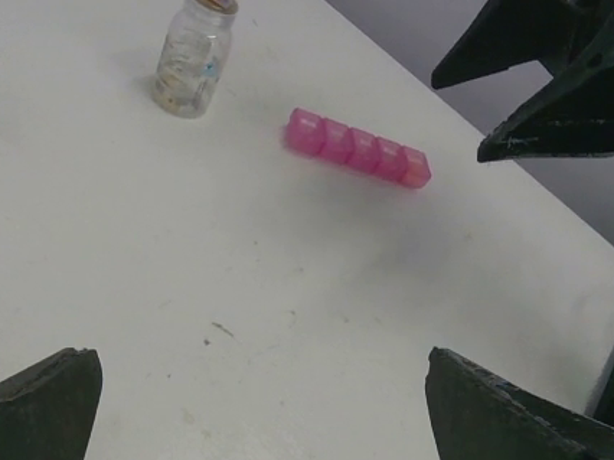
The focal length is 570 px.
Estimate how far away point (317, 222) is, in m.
0.46
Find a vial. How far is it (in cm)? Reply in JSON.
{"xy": [190, 52], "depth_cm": 43.2}
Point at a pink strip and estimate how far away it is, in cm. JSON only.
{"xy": [358, 147], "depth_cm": 51.2}
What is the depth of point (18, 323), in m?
0.31
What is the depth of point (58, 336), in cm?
31.8
